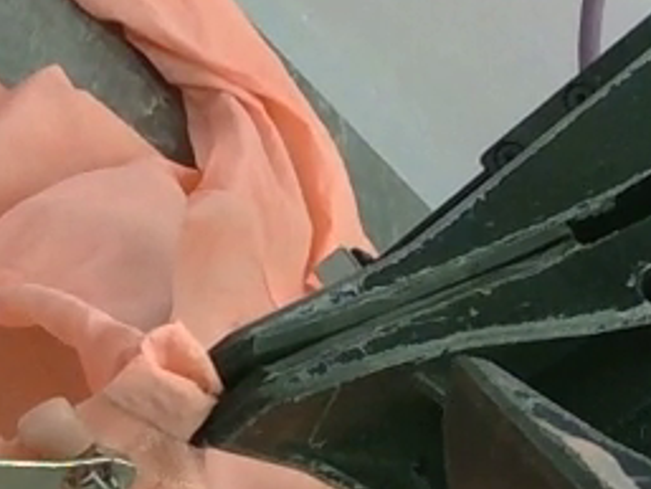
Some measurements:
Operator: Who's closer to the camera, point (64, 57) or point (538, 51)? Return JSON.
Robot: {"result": "point (64, 57)"}
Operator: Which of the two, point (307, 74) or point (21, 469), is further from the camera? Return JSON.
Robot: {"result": "point (307, 74)"}
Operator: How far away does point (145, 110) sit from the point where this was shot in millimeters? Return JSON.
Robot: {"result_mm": 520}
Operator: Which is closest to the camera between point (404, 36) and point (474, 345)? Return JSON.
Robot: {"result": "point (474, 345)"}
